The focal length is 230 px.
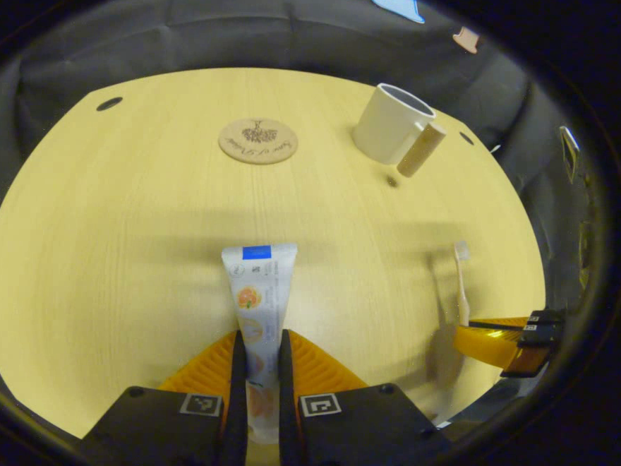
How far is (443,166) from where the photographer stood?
0.341 metres

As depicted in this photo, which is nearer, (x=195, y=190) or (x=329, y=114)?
(x=195, y=190)

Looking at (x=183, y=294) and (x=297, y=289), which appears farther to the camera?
(x=297, y=289)

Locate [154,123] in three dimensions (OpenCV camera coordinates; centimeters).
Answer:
(-19.8, -17.5, 21.9)

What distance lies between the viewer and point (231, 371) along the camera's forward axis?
85 mm

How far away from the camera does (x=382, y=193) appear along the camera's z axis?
24.9cm

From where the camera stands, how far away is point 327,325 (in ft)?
0.533

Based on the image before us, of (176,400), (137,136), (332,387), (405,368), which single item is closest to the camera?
(176,400)

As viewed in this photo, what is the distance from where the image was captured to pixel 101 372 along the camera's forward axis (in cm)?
8.4

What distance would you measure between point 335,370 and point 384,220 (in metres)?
0.175

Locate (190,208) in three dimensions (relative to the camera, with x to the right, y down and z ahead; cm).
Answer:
(-10.4, -2.5, 17.6)

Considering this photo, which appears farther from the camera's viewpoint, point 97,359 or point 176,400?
point 97,359

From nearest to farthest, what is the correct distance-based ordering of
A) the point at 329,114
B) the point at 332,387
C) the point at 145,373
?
the point at 332,387 → the point at 145,373 → the point at 329,114

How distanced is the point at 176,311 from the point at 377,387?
143 millimetres

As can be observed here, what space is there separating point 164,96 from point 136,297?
0.372 metres

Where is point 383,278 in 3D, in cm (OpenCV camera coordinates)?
(6.9, 4.6, 19.7)

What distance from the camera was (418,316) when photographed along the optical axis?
0.190 m

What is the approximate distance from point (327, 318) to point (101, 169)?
11.77 inches

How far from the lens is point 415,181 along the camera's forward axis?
284 mm

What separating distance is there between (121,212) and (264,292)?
16.7cm

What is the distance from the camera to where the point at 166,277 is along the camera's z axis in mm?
144

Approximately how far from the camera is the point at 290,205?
0.206 meters

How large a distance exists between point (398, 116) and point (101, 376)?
40.8 cm
